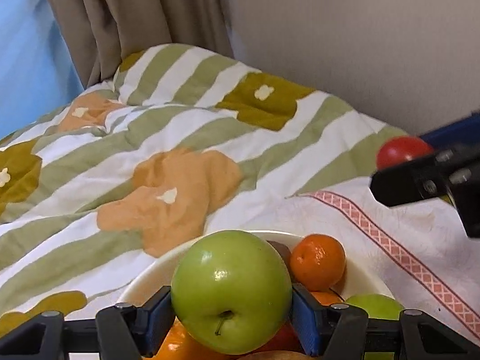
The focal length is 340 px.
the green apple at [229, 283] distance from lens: 4.8 inches.
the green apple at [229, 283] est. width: 1.9 inches.
